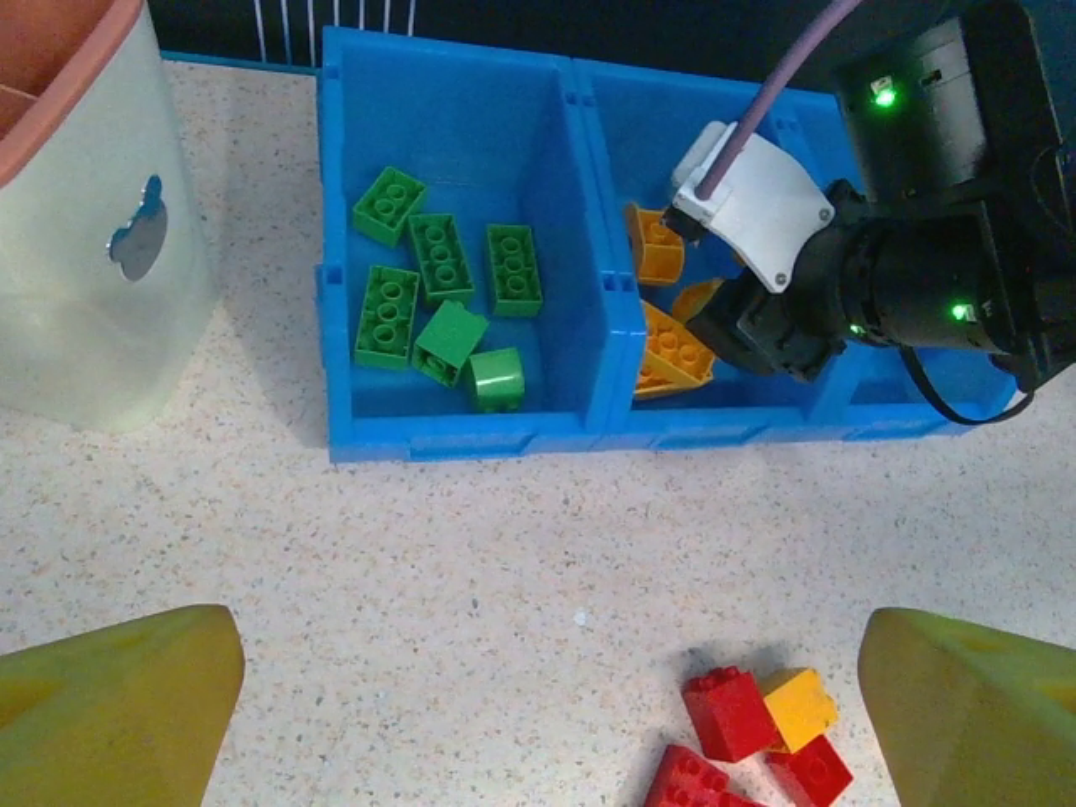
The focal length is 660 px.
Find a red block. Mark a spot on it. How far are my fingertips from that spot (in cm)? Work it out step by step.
Where the fingertips would meet: at (546, 642), depth ~ 9.3 cm
Red block: at (733, 723), depth ~ 35.6 cm
Forward = object depth - fingertip depth = 35.6 - 9.3 = 26.3 cm
Right of the fingertips ~ 10.6 cm
Down from the fingertips ~ 14.2 cm
Straight-line distance = sqrt(forward**2 + right**2 + down**2) = sqrt(26.3**2 + 10.6**2 + 14.2**2) = 31.7 cm
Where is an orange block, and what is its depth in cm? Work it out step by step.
Location: (656, 244)
Edge pixels: (651, 210), (663, 285)
Span in the image = sqrt((663 - 651)**2 + (285 - 210)**2) = 76 px
Physical span ~ 5.6 cm
Distance from the camera = focal length * physical span / span in the image = 660 * 5.6 / 76 = 48.6 cm
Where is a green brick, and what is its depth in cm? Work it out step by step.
Location: (387, 323)
Edge pixels: (362, 313), (413, 322)
Span in the image = sqrt((413 - 362)**2 + (322 - 313)**2) = 52 px
Physical span ~ 3.2 cm
Distance from the camera = focal length * physical span / span in the image = 660 * 3.2 / 52 = 40.6 cm
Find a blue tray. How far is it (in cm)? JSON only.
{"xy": [540, 142], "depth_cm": 44.9}
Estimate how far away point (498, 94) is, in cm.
42.4
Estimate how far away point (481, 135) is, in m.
0.454
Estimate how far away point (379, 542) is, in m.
0.377
